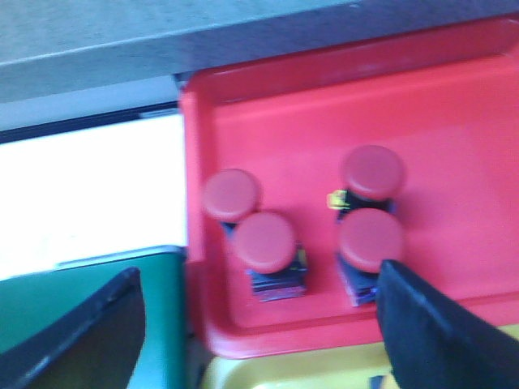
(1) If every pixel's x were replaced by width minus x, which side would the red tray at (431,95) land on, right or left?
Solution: left
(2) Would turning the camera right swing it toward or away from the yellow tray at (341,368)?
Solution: toward
